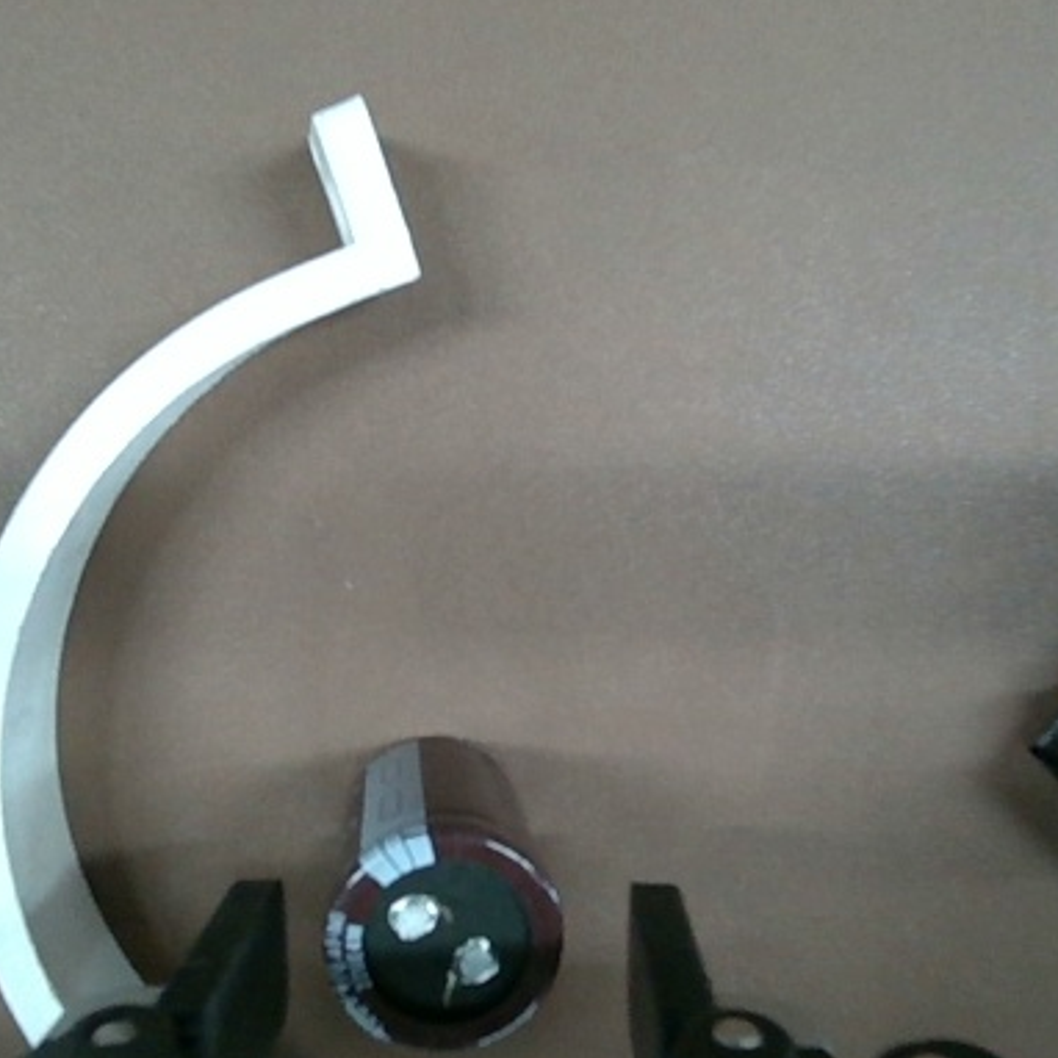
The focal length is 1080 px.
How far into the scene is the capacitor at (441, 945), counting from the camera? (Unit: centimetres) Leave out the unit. 13.4
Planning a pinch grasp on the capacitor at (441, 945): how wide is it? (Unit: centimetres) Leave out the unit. 2.7
